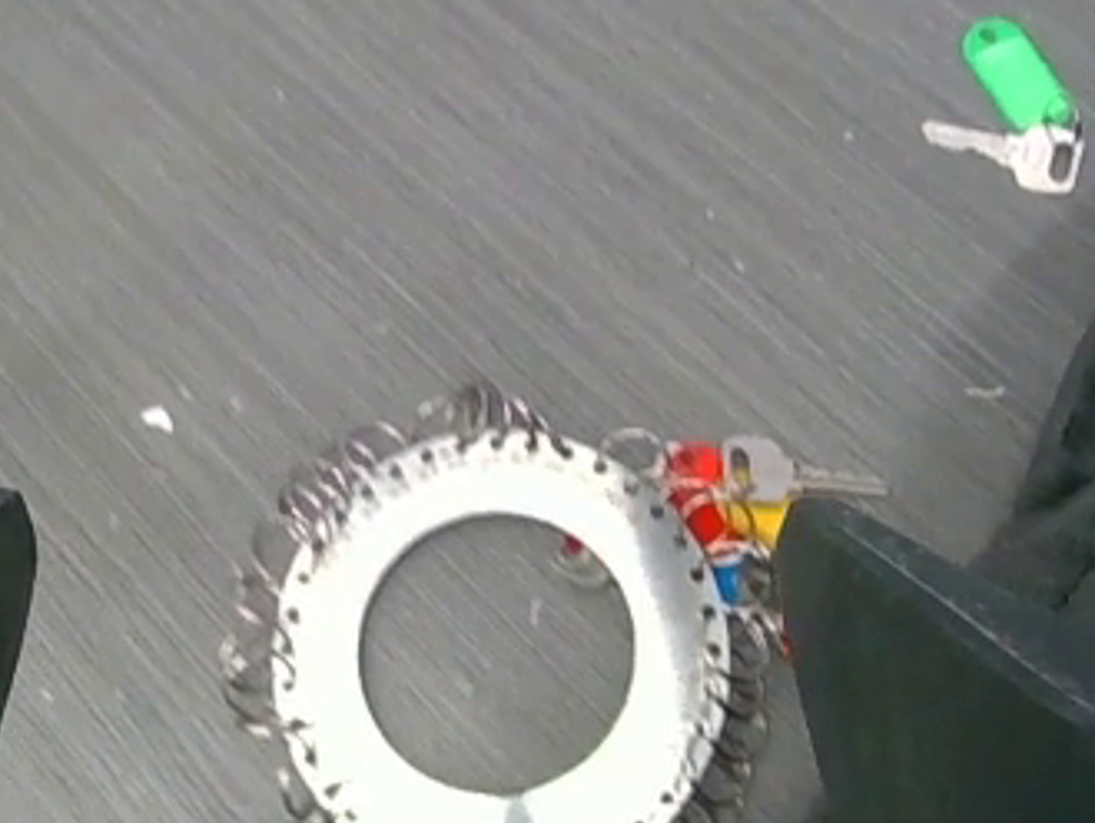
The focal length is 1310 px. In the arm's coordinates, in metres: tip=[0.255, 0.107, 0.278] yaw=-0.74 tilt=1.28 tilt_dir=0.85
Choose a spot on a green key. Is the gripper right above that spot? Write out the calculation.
Green key: at (1023, 87)
Going straight down, the gripper lands at: (473, 778)
Gap right in the image: about 0.197 m
Gap up in the image: about 0.228 m
Image right, in the arm's axes = (cos(yaw), sin(yaw)) = (cos(-0.74), sin(-0.74)) = (0.738, -0.674)
Image up, in the arm's axes = (-sin(yaw), cos(yaw)) = (0.674, 0.738)
Move = gap right * image right + gap up * image up = 0.197 * (0.738, -0.674) + 0.228 * (0.674, 0.738) = (0.299, 0.035) m
Target = tip + move = (0.255, 0.107) + (0.299, 0.035) = (0.554, 0.142) m
Distance to move = sqrt(0.299^2 + 0.035^2) = 0.301 m
Lined up (within 0.02 m)? 0.301 >= 0.02, so no
